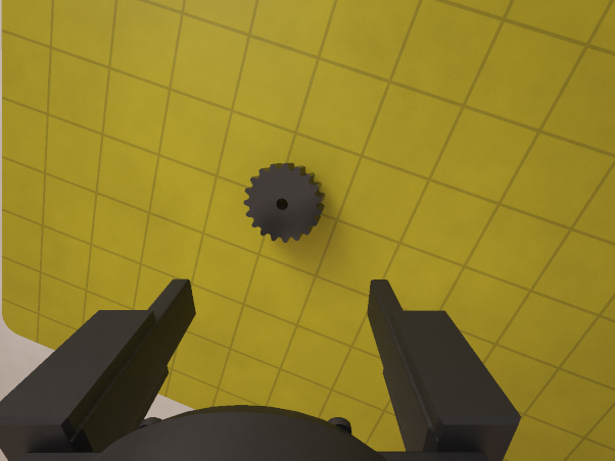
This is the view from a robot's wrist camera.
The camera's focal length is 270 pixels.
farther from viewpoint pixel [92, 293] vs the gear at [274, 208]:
pixel [92, 293]
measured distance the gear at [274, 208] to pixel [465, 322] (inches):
5.7
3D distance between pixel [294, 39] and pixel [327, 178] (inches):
3.1
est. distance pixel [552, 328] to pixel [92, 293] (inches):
13.1
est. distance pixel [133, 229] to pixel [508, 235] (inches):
9.8
